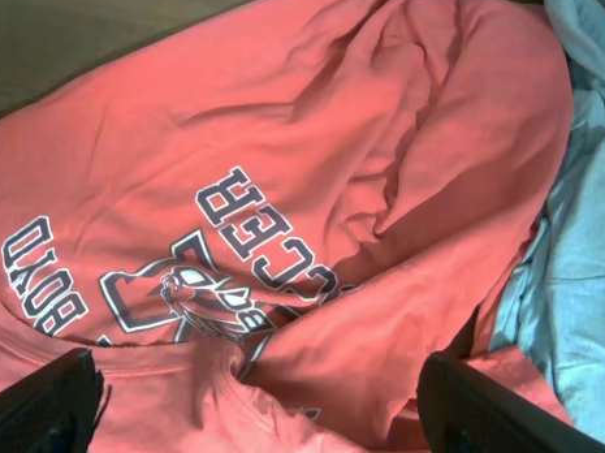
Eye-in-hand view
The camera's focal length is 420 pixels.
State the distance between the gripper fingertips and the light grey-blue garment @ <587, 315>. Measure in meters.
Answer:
Around 0.358 m.
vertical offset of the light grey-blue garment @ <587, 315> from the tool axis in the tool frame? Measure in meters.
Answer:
0.138 m down.
